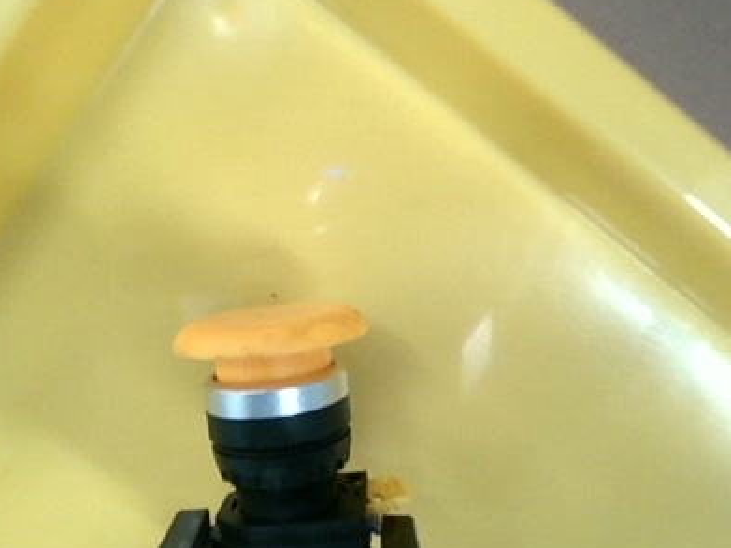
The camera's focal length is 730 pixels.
Input: Depth to the yellow button at pixel (275, 386), please. Measure in millimeters. Roughly is fine.
Output: Relative to the camera, the yellow button at pixel (275, 386) sits at a depth of 139 millimetres.
Input: Need to know if point (32, 388) is further from the camera than point (698, 186). True or false?
Output: true
Input: Tell me the distance from the viewpoint to point (182, 72). Measure in millimeters. Roughly is fine.
Output: The depth at point (182, 72) is 167 millimetres.
Input: If you stretched a string from point (627, 0) straight to the yellow button at pixel (275, 386), how long would it be? Measure in millimeters. Roughly is fine.
Output: The Euclidean distance from point (627, 0) to the yellow button at pixel (275, 386) measures 116 millimetres.
